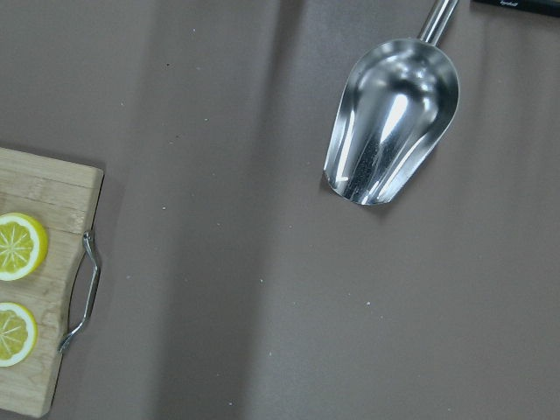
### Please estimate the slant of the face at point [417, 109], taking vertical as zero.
81°

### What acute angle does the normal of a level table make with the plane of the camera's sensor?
86°

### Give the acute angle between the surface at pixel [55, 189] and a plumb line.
89°

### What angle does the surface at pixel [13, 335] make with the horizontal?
3°

